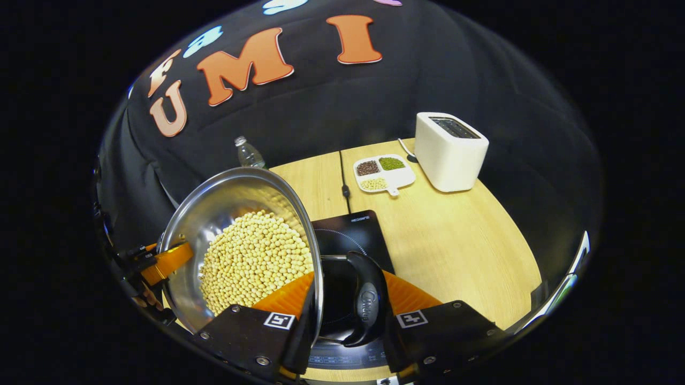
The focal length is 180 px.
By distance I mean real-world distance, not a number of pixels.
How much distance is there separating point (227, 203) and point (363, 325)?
23.5 centimetres

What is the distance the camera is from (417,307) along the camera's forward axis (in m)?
0.075

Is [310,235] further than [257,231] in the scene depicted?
No

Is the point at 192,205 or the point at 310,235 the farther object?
the point at 192,205

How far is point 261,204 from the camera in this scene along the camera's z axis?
20.8cm

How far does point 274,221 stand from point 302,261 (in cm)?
7.1

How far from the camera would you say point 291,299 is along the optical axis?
89mm

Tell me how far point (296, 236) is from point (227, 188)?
0.122 m

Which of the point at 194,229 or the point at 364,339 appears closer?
the point at 364,339

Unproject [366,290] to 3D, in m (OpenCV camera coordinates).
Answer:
(0.016, 0.057, 0.098)

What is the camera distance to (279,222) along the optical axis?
0.202 meters

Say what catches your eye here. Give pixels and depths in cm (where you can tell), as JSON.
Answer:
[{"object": "black cable", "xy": [344, 186]}, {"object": "pot", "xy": [225, 209], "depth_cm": 21.6}, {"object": "black induction cooktop", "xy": [352, 230]}, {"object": "wooden table", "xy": [455, 240]}, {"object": "white toaster", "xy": [450, 151]}]

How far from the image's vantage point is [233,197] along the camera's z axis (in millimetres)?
207

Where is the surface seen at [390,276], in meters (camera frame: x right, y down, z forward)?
(0.036, 0.055, 0.115)

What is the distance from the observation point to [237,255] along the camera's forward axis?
7.35 inches

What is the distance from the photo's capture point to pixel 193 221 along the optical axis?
19.6cm

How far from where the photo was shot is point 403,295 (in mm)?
90
